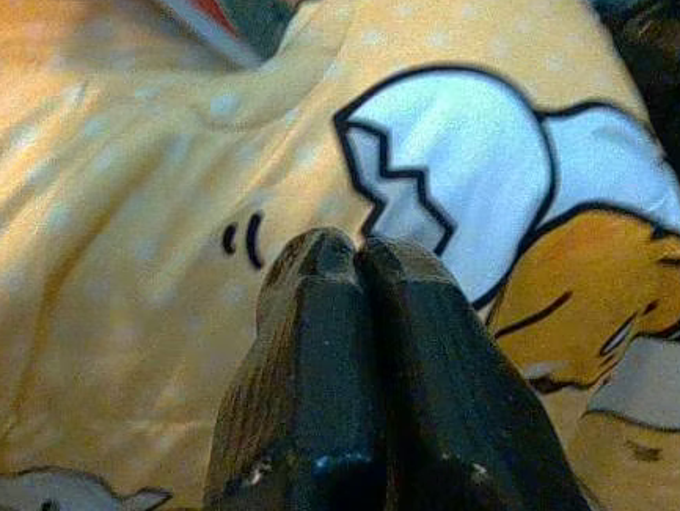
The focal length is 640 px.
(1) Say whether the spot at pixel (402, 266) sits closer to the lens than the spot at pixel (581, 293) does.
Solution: yep
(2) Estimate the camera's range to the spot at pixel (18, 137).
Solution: 25.6 centimeters
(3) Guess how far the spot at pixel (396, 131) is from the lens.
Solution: 27.6 centimeters
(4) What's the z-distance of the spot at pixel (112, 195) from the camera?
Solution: 25.4 centimeters
